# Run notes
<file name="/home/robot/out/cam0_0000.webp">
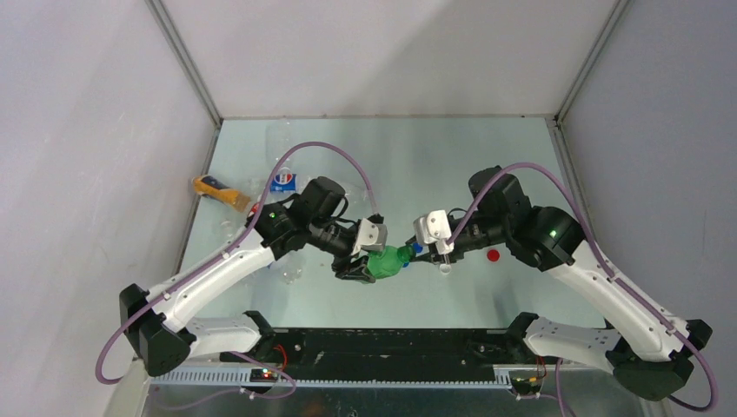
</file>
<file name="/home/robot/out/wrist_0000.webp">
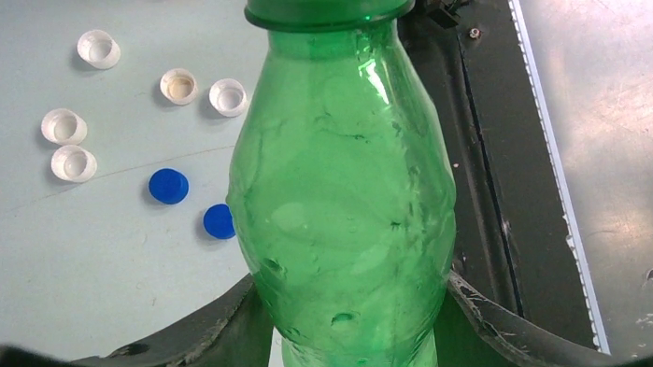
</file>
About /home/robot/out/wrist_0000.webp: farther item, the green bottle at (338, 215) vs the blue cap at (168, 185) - The blue cap
